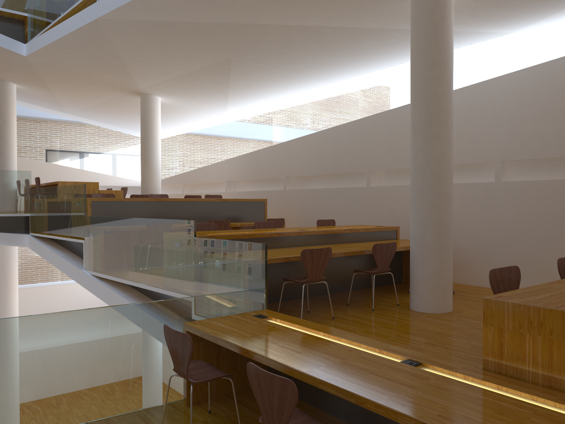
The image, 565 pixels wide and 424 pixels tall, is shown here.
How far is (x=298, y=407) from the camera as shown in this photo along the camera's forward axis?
3.56m

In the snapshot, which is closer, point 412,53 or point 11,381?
point 11,381

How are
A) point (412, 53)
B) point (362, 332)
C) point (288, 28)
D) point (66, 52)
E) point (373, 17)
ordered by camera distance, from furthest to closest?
point (66, 52) > point (288, 28) > point (373, 17) > point (412, 53) > point (362, 332)

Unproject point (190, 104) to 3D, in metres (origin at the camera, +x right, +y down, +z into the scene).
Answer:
(-2.08, -2.41, 11.01)

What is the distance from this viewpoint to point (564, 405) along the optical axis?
6.95ft

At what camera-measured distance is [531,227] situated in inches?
235

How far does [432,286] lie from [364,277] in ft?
5.01

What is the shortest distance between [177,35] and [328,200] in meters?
3.74

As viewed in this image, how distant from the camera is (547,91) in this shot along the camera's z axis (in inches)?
228

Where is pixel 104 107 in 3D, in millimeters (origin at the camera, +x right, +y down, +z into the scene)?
(-4439, -2600, 12168)

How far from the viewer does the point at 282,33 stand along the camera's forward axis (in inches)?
258

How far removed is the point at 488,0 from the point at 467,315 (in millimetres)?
3293

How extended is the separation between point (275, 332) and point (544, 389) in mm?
1644

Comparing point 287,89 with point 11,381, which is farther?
point 287,89

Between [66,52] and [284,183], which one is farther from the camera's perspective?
[284,183]

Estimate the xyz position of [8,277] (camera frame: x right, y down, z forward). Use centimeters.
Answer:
(-612, 146, 1092)

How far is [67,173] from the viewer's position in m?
13.4

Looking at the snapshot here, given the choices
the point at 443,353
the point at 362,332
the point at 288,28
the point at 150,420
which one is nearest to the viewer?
the point at 150,420

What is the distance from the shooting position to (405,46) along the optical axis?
267 inches

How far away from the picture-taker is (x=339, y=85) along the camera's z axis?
8.68m

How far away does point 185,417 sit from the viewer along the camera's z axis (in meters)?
3.38

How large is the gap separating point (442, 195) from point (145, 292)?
12.2 feet

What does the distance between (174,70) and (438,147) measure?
536cm
